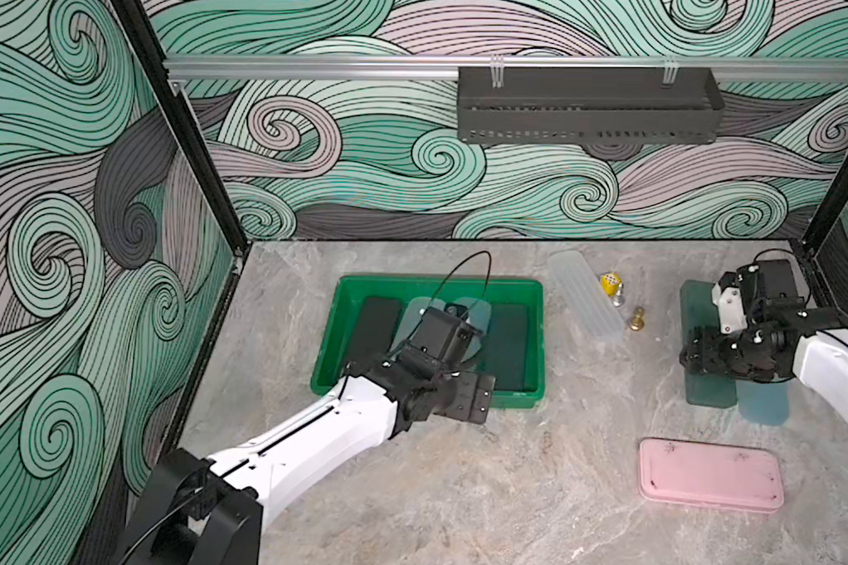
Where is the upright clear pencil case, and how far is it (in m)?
(583, 291), 1.136 m
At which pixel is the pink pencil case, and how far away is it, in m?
(673, 471), 0.897 m
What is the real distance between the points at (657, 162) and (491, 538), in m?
0.730
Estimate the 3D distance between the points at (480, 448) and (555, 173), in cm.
53.3
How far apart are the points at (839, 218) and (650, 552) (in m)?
0.765
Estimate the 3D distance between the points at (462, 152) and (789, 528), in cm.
81.4
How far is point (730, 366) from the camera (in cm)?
79.6
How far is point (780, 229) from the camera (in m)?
1.258
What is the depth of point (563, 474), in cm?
92.0
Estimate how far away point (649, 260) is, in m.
1.215
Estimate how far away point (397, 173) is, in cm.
116.3
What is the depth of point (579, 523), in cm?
87.1
